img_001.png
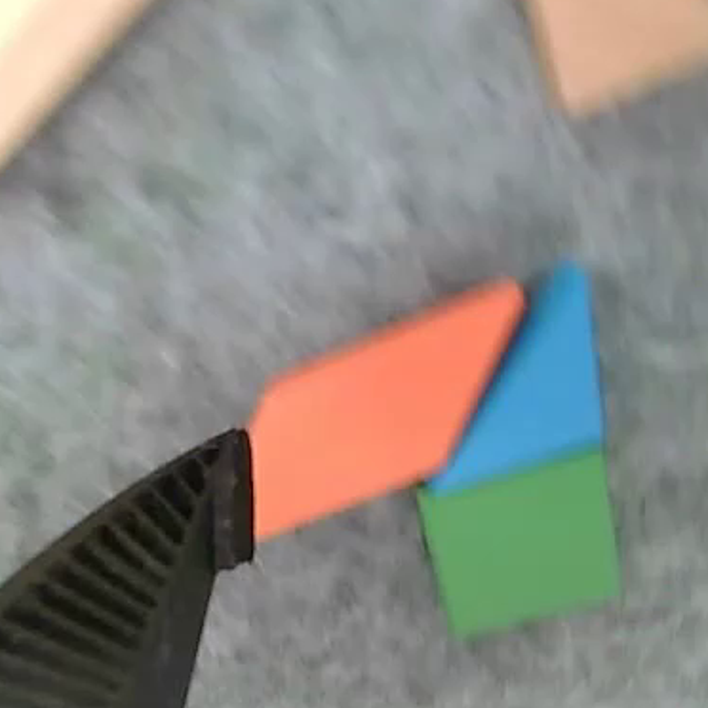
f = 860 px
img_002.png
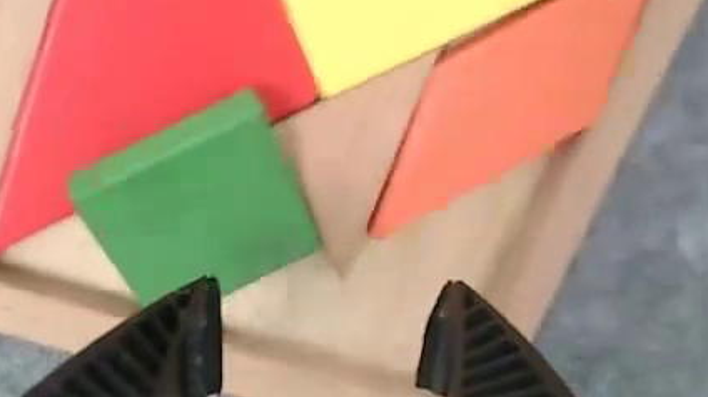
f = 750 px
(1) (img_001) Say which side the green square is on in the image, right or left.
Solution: Right
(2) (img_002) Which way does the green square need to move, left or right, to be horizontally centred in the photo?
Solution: Right
